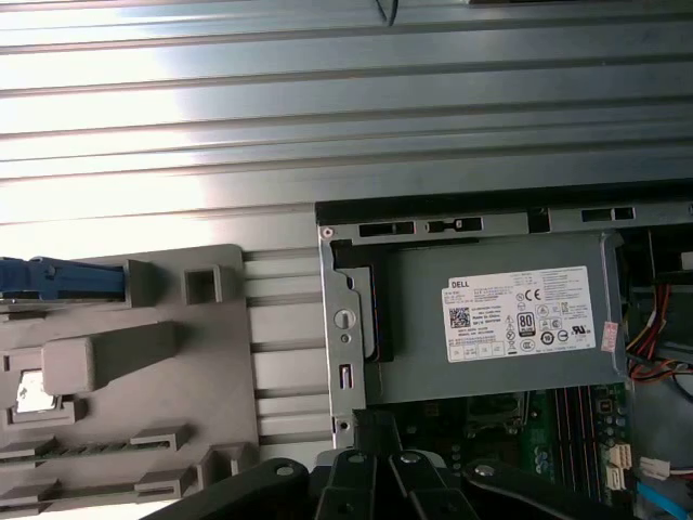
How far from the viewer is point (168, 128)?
37.9cm

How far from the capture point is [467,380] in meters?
0.216

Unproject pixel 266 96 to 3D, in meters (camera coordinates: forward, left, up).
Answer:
(0.383, 0.072, 0.151)

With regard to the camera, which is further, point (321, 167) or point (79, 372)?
point (321, 167)

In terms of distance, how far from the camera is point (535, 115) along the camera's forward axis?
388 millimetres

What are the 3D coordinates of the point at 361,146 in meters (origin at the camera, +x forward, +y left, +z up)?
(0.383, -0.013, 0.106)

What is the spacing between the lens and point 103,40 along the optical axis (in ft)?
1.253

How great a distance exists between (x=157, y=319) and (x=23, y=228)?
5.74 inches

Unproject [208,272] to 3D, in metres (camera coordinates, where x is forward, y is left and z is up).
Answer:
(0.336, 0.108, -0.005)

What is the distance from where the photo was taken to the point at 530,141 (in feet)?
1.269

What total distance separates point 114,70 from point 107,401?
0.291 metres

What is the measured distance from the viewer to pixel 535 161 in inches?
15.20

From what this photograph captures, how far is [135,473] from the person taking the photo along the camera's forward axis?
1.168ft

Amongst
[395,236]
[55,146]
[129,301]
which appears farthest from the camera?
[55,146]

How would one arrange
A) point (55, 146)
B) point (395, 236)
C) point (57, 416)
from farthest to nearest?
point (55, 146), point (57, 416), point (395, 236)

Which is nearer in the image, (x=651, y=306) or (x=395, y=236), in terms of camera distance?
(x=395, y=236)

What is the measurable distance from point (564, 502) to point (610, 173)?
37.8 cm

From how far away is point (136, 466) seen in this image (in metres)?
0.356

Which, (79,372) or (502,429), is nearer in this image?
(79,372)

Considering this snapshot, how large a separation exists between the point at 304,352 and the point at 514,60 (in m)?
0.327

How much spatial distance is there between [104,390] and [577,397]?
0.397 metres

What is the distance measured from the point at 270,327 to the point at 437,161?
209 millimetres

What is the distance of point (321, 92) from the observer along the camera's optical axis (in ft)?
1.261
